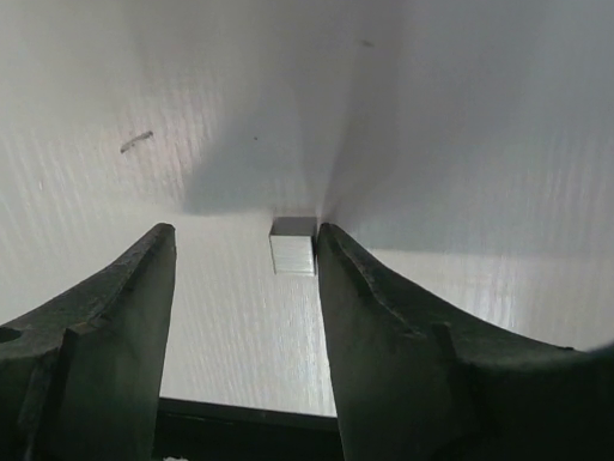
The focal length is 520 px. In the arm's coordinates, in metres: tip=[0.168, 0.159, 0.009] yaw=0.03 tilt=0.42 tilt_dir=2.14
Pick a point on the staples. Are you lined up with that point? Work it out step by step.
Staples: at (292, 243)
Spot straight below the gripper: (250, 221)
Gap right in the image ≈ 0.014 m
Gap up in the image ≈ -0.003 m
Image right, in the arm's axes = (cos(yaw), sin(yaw)) = (cos(0.03), sin(0.03)) = (1.000, 0.030)
Image up, in the arm's axes = (-sin(yaw), cos(yaw)) = (-0.030, 1.000)
Move = gap right × image right + gap up × image up = 0.014 × (1.000, 0.030) + (-0.003) × (-0.030, 1.000) = (0.014, -0.003) m
Target = tip + move = (0.168, 0.159) + (0.014, -0.003) = (0.182, 0.156) m
Distance to move = √(0.014² + (-0.003)²) = 0.014 m
Lined up (within 0.02 m)? 0.014 < 0.02, so yes
